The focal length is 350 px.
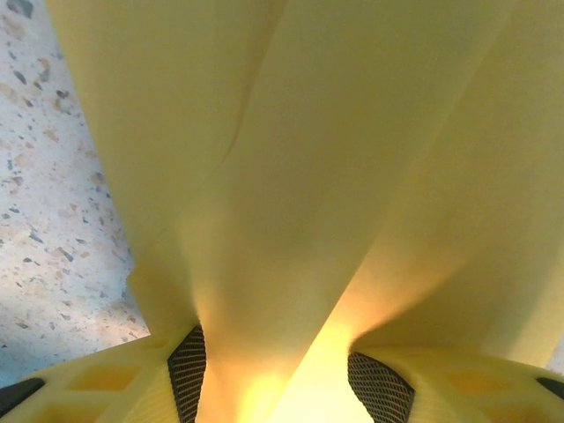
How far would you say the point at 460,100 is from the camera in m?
0.06

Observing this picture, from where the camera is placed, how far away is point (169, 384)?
6.8cm

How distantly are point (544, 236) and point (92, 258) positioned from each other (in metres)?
0.09

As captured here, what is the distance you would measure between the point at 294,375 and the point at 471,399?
0.143ft

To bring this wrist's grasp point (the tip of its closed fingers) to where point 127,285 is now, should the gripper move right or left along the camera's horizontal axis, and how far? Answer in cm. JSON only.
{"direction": "left", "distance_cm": 3.6}

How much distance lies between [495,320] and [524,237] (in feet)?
0.07

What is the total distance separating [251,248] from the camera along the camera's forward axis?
0.234ft

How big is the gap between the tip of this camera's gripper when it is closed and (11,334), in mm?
79

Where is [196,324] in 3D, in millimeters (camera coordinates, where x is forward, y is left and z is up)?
(84, 21, -27)

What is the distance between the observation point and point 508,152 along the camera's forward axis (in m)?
0.06

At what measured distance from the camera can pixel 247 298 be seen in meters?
0.08

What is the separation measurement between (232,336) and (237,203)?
0.04 metres

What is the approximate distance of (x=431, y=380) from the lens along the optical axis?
61 millimetres

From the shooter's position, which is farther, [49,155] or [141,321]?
[141,321]

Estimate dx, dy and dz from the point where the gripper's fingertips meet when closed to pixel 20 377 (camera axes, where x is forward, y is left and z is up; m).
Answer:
(0.017, 0.086, -0.018)

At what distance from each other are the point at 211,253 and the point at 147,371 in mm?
26

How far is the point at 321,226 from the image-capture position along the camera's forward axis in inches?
2.65

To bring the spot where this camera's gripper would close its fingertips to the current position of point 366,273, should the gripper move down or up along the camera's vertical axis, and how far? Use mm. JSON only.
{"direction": "up", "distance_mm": 22}

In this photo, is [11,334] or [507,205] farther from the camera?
[11,334]

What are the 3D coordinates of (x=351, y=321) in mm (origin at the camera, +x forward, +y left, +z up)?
(77, -15, -24)

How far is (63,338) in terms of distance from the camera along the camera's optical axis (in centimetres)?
9.3

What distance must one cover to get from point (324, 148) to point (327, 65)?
1.3cm

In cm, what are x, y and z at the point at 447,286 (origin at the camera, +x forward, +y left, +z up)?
(7.1, -3.4, -1.5)

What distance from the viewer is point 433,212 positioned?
6.5 cm

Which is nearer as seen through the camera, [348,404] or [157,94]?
[157,94]
